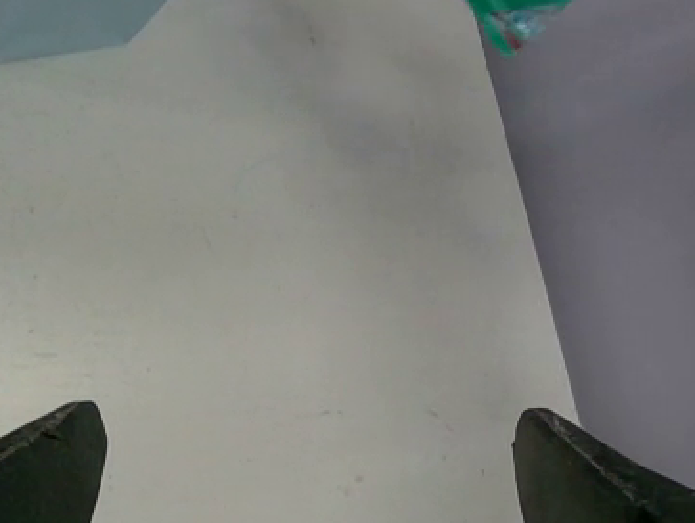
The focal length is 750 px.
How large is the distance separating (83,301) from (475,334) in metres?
0.374

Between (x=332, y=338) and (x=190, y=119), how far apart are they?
7.18 inches

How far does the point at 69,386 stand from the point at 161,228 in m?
0.121

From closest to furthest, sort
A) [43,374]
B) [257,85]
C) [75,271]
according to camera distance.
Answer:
[43,374] → [75,271] → [257,85]

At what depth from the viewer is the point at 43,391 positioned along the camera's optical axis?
0.387 m

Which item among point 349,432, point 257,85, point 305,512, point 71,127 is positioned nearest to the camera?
point 71,127

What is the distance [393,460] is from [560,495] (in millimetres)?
453

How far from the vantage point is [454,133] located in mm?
761

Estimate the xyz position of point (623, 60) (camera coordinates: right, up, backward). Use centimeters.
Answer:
(28.7, 20.8, -81.0)

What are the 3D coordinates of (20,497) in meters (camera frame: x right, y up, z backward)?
(-0.049, -0.035, -0.109)

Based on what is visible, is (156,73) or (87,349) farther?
(156,73)

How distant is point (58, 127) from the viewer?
0.446 metres

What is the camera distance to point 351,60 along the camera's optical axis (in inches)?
26.57

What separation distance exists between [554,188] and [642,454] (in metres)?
0.304

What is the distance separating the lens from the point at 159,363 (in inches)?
17.44

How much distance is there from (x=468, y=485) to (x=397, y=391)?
10.6 cm

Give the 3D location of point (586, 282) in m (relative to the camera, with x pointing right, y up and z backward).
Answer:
(0.261, -0.024, -0.827)

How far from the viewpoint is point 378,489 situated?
1.755 ft

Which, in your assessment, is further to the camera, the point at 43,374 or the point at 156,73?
the point at 156,73

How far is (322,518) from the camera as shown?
0.490 m

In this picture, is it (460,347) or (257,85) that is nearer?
(257,85)

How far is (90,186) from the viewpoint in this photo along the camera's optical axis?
449mm

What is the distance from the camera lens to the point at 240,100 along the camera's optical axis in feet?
1.842
